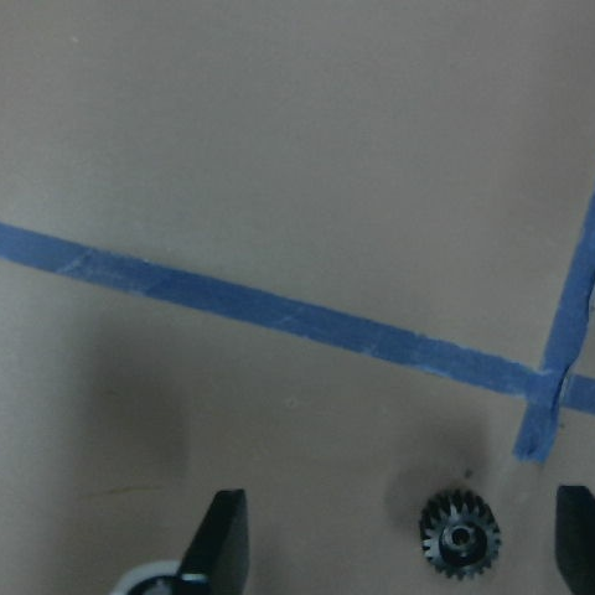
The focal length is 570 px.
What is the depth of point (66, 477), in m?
0.17
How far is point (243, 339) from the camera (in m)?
0.17
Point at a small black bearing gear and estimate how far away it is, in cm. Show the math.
Location: (459, 529)
Opposite edges: (423, 540), (499, 528)
Span in the image = √((499 − 423)² + (540 − 528)²) = 77 px
True span ≈ 2.2 cm
Depth = focal length × true span / span in the image = 570 × 2.2 / 77 = 16.3 cm
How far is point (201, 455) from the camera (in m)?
0.17
